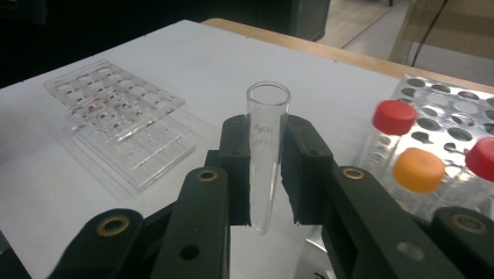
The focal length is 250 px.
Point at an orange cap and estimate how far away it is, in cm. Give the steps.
Position in the image: (418, 170)
Edge pixels: (410, 189), (428, 153)
Size in pixels = √((428 - 410)² + (189 - 153)²) = 40 px
Physical size ≈ 2.0 cm
Depth = focal length · physical size / size in pixels = 250 · 2.0 / 40 = 12.5 cm
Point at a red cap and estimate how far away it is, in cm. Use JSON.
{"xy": [394, 116], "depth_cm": 13.4}
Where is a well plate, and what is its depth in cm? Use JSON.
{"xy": [119, 109], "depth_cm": 25.4}
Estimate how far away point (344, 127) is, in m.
0.332
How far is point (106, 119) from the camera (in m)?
0.244
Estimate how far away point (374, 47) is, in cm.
211.6
